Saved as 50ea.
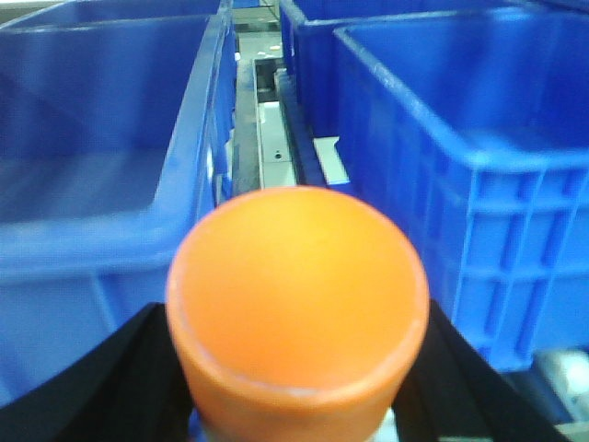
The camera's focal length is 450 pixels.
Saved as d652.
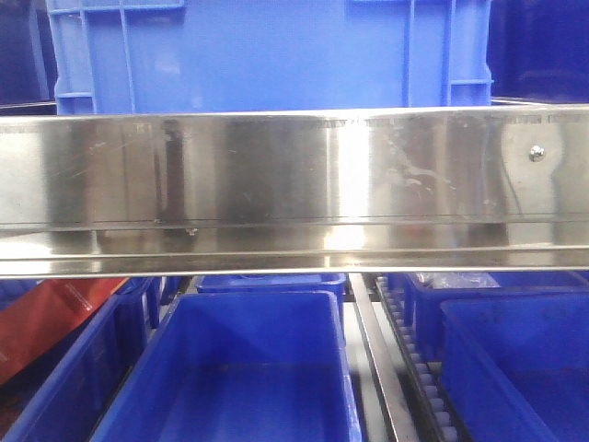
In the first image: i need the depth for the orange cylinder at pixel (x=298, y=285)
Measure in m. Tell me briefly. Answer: Roughly 0.081 m from the viewpoint.
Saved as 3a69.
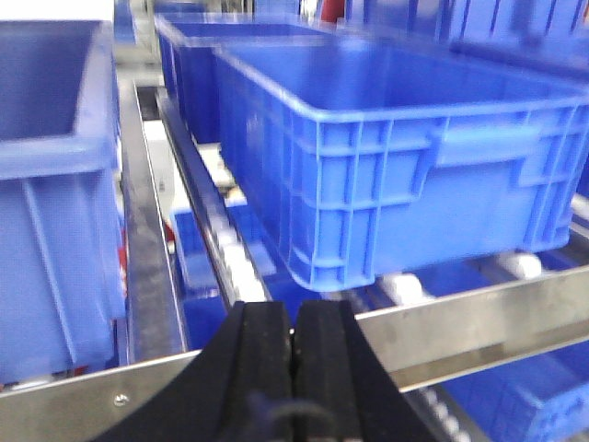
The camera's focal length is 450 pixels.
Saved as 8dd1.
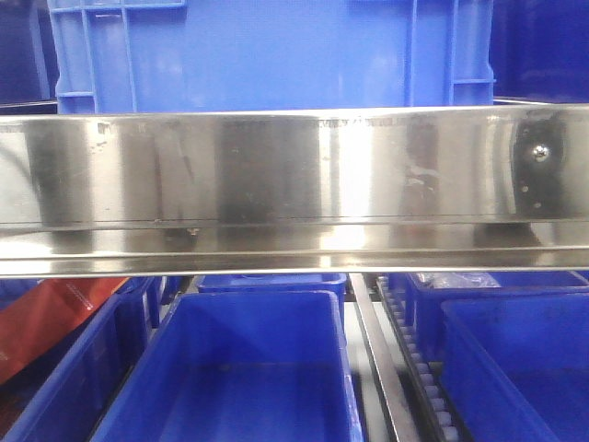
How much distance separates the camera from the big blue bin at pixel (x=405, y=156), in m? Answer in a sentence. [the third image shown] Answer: It's about 0.387 m away.
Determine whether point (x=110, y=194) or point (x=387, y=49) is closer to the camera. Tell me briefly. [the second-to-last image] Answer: point (x=110, y=194)
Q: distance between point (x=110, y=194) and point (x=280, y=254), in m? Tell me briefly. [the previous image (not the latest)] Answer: Close to 0.203 m.
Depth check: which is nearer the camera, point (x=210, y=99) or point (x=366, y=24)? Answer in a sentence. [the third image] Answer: The closer one is point (x=210, y=99).
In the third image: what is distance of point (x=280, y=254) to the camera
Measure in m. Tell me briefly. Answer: Depth: 0.476 m.
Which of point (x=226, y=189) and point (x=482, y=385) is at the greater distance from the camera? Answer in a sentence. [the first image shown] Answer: Point (x=226, y=189) is more distant.
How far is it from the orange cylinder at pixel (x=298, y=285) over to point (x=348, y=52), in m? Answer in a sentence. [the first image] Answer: It comes to 0.460 m.
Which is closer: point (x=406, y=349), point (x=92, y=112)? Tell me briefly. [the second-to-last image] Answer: Going with point (x=92, y=112).
